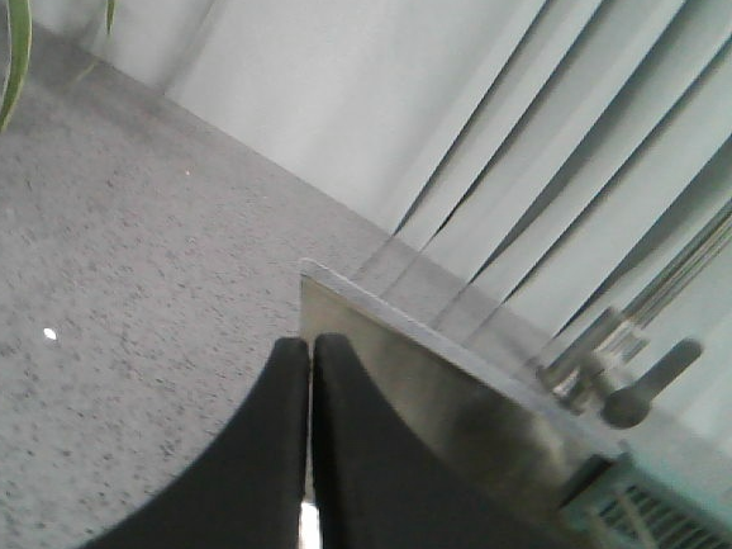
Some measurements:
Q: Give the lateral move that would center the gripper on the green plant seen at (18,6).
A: 159 mm to the left
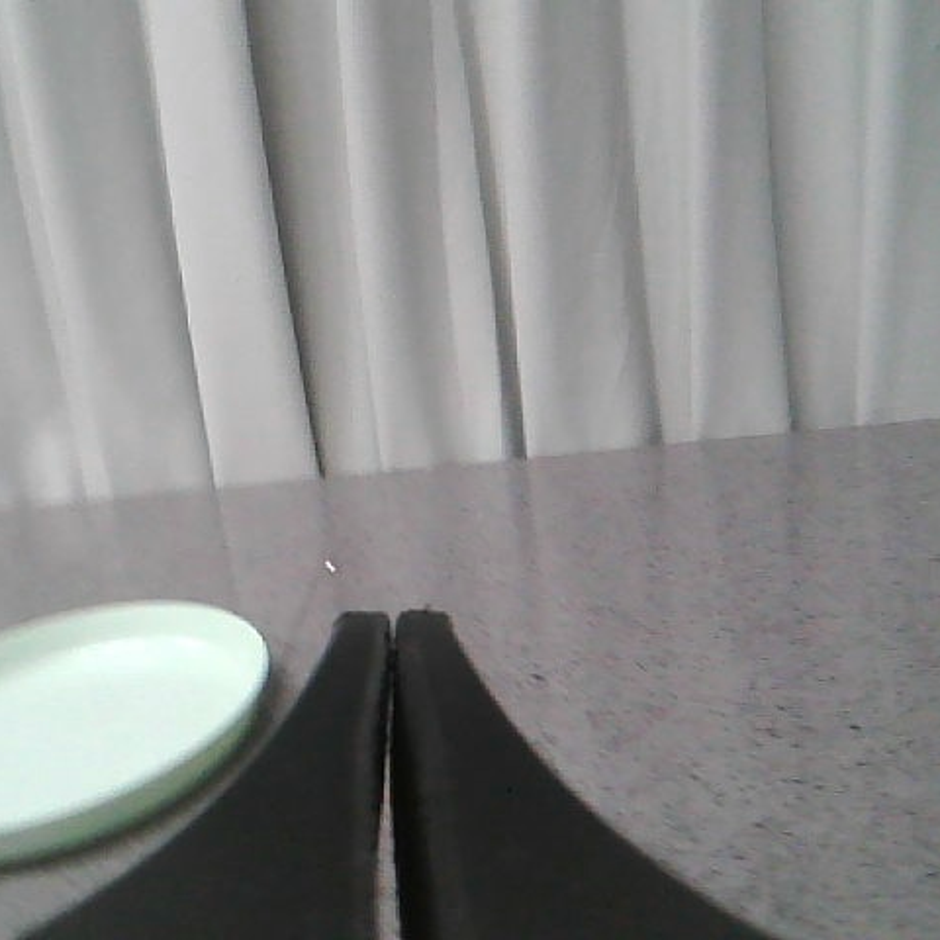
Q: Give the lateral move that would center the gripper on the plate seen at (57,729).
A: 151 mm to the left
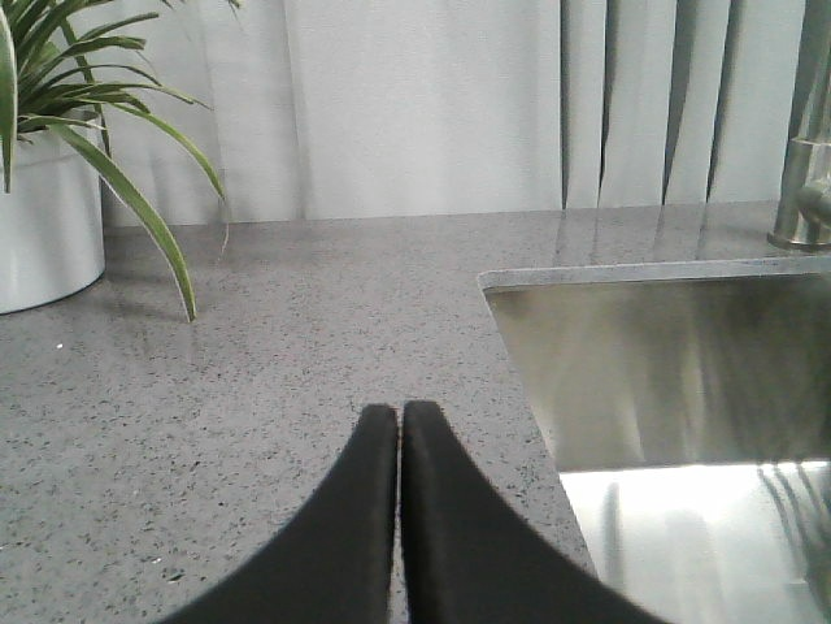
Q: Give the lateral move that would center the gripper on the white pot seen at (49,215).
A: 252 mm to the left
